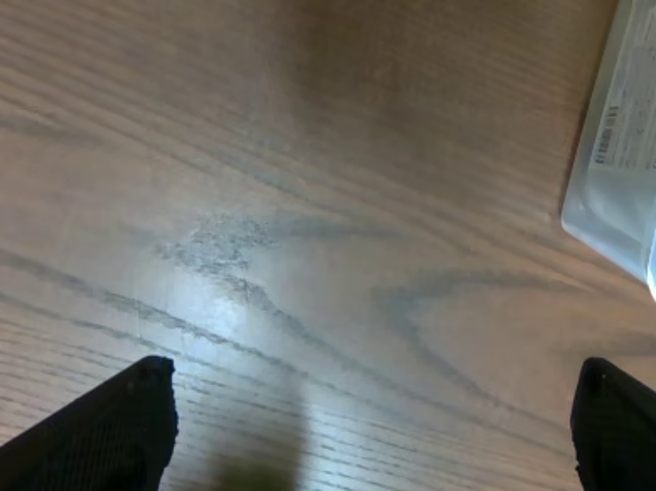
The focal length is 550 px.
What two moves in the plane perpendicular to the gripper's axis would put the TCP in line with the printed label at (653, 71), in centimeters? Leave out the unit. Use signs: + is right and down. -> (10.9, -2.3)
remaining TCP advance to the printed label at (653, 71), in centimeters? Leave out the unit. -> 13.5
